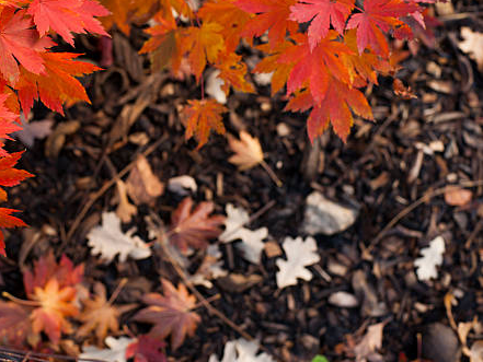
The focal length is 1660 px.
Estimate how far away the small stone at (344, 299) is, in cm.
194.0
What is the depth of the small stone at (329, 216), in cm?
194.5
